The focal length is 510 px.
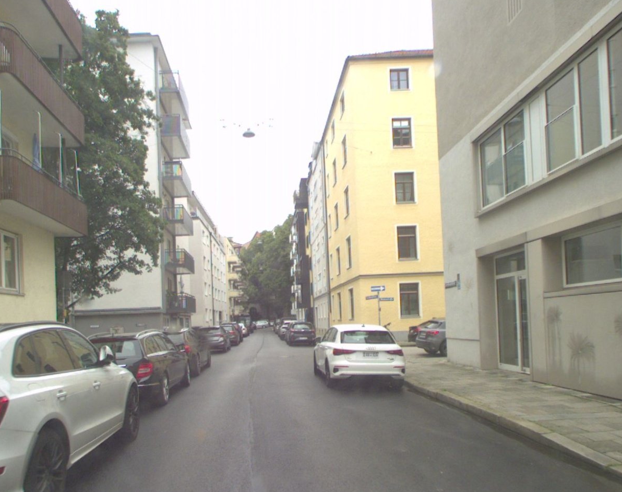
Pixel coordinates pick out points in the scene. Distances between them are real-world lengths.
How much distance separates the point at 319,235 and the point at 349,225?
16.0m

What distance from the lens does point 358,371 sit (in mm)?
10928

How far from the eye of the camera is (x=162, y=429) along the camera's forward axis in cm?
690

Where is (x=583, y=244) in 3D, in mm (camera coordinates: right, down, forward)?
(5236, 48, 10602)

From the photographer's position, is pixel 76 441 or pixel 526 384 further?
pixel 526 384

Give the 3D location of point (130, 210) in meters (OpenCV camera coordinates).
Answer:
(-6.55, -1.23, 17.95)

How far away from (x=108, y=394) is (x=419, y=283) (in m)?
26.4

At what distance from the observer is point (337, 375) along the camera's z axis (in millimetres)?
10994

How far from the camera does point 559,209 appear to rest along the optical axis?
10.2m

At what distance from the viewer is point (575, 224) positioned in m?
9.54

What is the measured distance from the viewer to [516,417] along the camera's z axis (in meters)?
7.19

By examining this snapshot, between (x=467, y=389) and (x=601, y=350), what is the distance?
2386 mm

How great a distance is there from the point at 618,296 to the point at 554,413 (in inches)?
88.0

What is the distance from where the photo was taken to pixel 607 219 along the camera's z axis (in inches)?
356

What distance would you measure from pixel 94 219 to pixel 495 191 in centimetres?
1225

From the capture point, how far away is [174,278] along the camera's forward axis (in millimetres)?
35416

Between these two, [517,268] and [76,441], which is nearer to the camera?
[76,441]

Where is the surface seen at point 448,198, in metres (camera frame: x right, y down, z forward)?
(3.97, -1.28, 15.85)

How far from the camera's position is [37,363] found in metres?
4.04

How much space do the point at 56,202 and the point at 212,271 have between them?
47.7 metres

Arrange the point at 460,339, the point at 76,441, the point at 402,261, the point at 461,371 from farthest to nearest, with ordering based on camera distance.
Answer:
the point at 402,261 > the point at 460,339 > the point at 461,371 > the point at 76,441

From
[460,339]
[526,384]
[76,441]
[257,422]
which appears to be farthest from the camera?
[460,339]
